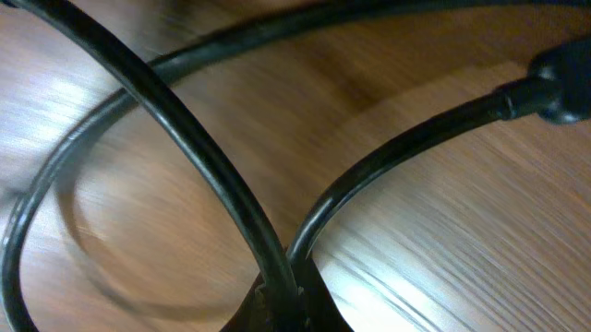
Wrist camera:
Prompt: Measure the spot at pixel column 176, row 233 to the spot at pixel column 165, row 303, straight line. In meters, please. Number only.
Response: 0.036

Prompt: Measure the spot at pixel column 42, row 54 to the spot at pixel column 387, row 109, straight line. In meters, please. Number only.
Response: 0.101

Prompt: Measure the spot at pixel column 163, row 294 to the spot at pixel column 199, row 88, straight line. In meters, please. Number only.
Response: 0.083

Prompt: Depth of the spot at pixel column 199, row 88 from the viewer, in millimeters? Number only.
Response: 84

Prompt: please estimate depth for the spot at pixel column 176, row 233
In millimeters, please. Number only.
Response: 104

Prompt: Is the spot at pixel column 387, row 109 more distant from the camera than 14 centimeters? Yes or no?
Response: No.

